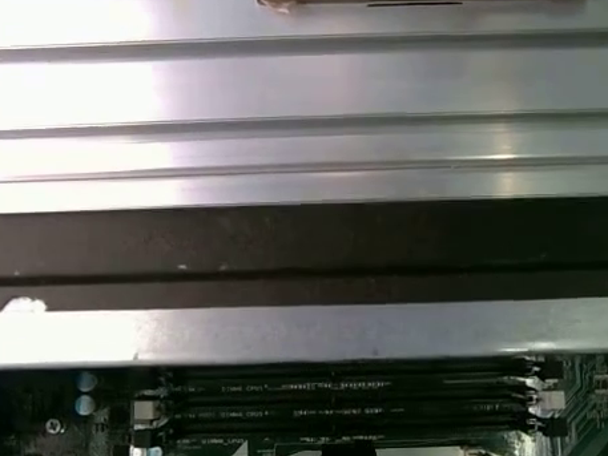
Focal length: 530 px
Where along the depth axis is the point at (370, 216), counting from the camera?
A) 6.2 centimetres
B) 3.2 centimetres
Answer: A
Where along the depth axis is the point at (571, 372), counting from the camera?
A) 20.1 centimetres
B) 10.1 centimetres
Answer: A
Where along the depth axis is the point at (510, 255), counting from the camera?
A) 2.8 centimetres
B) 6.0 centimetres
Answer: B
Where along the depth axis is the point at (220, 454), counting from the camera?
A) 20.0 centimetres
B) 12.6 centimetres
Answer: A
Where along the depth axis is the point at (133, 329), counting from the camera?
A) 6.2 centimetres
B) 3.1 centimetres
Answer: A
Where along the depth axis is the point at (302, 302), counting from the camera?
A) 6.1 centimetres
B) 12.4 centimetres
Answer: A
